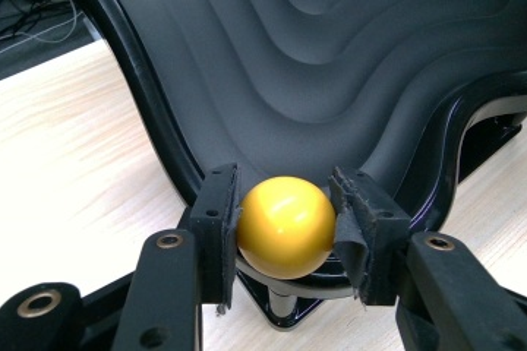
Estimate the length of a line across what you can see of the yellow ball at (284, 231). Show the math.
Actual size ≈ 3.1 cm
Edges: (277, 278), (294, 177)
Size in the image = √((294 − 277)² + (278 − 177)²) = 102 px
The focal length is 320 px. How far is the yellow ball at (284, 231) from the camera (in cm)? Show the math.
Depth = focal length × actual size / size in the image = 320 × 3.1 / 102 = 9.7 cm
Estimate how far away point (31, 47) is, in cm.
149.3
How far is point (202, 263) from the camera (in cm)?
7.5
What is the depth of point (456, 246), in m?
0.07
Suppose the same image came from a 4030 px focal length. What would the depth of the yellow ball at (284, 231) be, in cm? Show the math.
Depth = focal length × actual size / size in the image = 4030 × 3.1 / 102 = 122.5 cm
